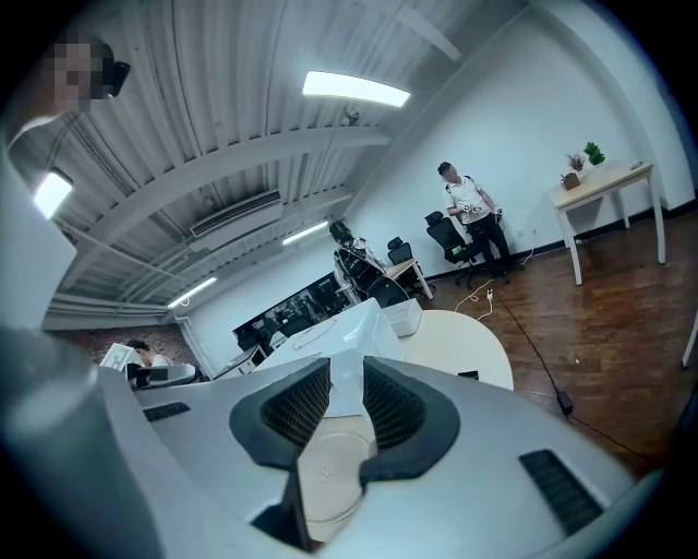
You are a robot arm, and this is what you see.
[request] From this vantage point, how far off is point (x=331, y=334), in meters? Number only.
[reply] 0.452
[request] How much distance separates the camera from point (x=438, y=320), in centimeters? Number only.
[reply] 65.8
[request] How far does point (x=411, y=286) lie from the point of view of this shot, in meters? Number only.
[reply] 3.038
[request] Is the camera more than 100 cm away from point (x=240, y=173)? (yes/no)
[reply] Yes
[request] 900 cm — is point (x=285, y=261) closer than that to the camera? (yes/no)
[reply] Yes
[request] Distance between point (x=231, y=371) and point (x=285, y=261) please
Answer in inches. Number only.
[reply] 111.4
